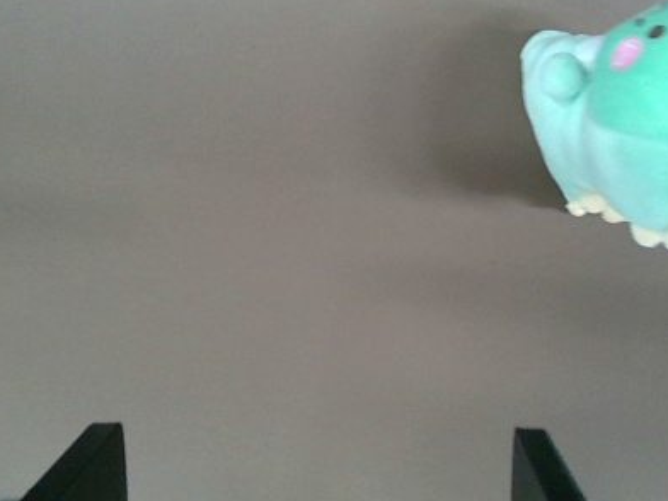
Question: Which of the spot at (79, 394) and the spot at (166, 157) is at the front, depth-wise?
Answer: spot at (166, 157)

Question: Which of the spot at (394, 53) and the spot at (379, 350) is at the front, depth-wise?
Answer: spot at (394, 53)

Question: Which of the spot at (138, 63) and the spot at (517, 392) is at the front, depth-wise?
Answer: spot at (138, 63)

